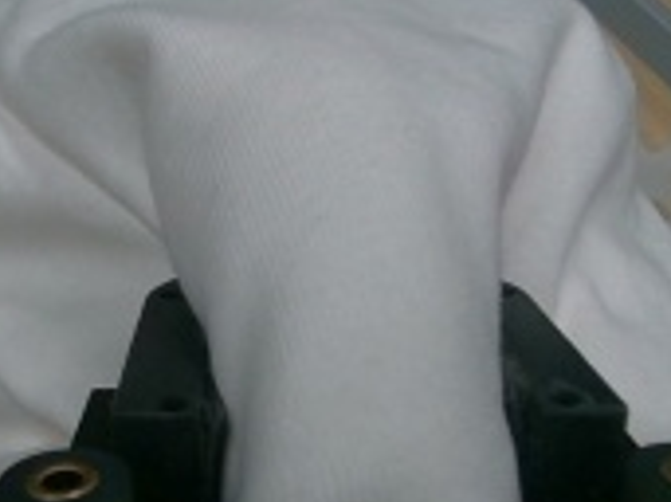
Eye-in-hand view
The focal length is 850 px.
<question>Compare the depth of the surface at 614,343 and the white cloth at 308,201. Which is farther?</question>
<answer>The surface at 614,343.</answer>
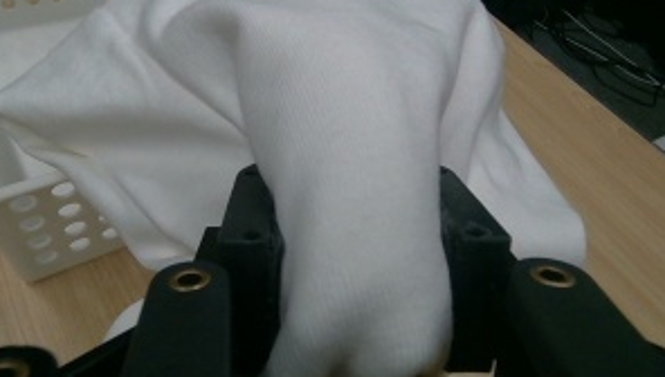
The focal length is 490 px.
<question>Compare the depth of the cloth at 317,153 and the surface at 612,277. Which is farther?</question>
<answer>The surface at 612,277.</answer>
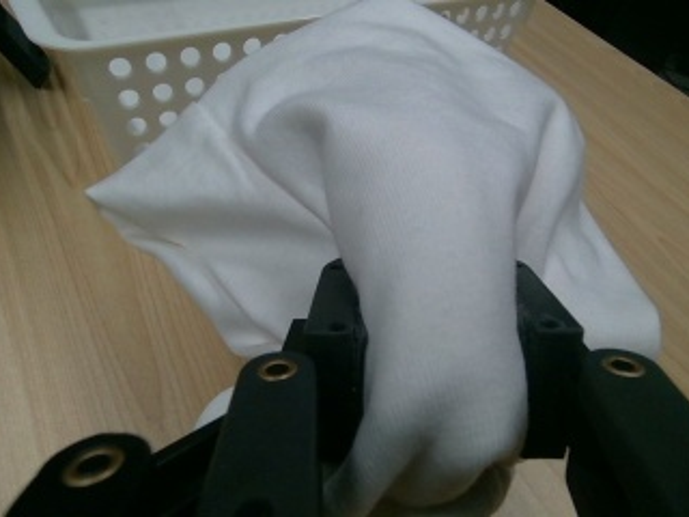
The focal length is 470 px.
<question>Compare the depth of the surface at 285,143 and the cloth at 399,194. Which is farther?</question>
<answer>The surface at 285,143.</answer>
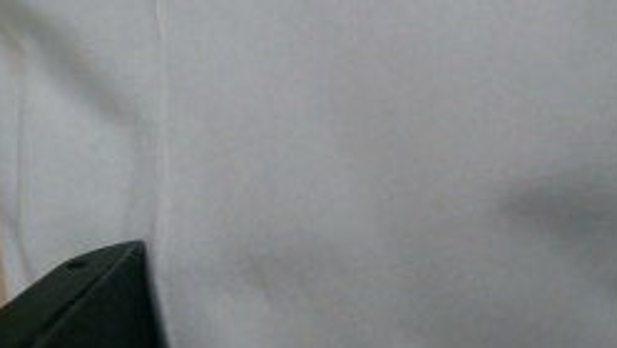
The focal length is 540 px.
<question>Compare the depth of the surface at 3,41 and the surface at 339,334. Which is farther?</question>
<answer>The surface at 3,41.</answer>
